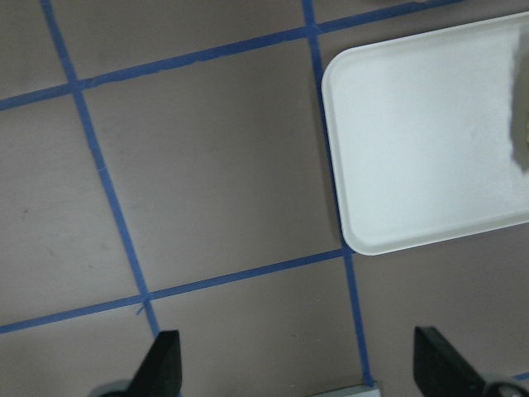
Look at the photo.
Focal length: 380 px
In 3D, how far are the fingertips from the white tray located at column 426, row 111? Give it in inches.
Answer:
12.8 inches
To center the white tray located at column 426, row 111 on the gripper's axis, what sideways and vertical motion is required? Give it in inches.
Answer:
right: 6.1 inches, then up: 4.8 inches
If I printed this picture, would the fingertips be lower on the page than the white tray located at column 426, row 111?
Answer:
yes
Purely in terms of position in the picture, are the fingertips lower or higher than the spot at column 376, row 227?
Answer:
lower
